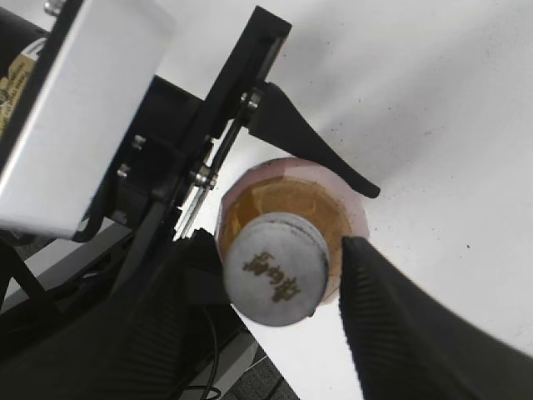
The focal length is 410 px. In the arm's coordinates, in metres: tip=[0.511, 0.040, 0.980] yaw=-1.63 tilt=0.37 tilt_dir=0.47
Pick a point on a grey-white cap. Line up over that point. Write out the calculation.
Grey-white cap: at (276, 266)
Spot straight below the gripper: (264, 270)
Gap right in the picture ≈ 0.006 m
Gap up in the picture ≈ 0.004 m
Picture right, in the arm's axes = (cos(yaw), sin(yaw)) = (cos(-1.63), sin(-1.63)) = (-0.059, -0.998)
Picture up, in the arm's axes = (-sin(yaw), cos(yaw)) = (0.998, -0.059)
Move = gap right · picture right + gap up · picture up = 0.006 · (-0.059, -0.998) + 0.004 · (0.998, -0.059) = (0.004, -0.006) m
New position = tip + move = (0.511, 0.040) + (0.004, -0.006) = (0.515, 0.034) m
Length of the move = √(0.004² + (-0.006)²) = 0.007 m
Lined up before moving (within 0.02 m)? 0.007 < 0.02, so yes
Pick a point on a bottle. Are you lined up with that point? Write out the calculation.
Bottle: at (286, 217)
Spot straight below the gripper: (264, 270)
Gap right in the picture ≈ 0.006 m
Gap up in the picture ≈ 0.015 m
Picture right, in the arm's axes = (cos(yaw), sin(yaw)) = (cos(-1.63), sin(-1.63)) = (-0.059, -0.998)
Picture up, in the arm's axes = (-sin(yaw), cos(yaw)) = (0.998, -0.059)
Move = gap right · picture right + gap up · picture up = 0.006 · (-0.059, -0.998) + 0.015 · (0.998, -0.059) = (0.015, -0.007) m
New position = tip + move = (0.511, 0.040) + (0.015, -0.007) = (0.526, 0.033) m
Length of the move = √(0.015² + (-0.007)²) = 0.017 m
Lined up (within 0.02 m)? 0.017 < 0.02, so yes
